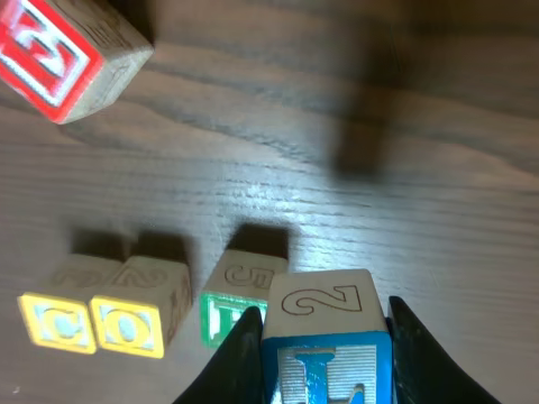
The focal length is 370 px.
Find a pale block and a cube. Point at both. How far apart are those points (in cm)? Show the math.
Pale block: at (142, 304), depth ≈ 14.9 cm
Cube: at (326, 336), depth ≈ 8.0 cm
Offset across the image ≈ 7.4 cm
Depth offset = 14.9 - 8.0 = 6.9 cm
Distance = √(offset across the image² + depth offset²) = √(7.4² + 6.9²) = 10.1 cm
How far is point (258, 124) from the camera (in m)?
0.139
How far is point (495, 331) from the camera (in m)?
0.170
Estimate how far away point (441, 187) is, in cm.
14.2
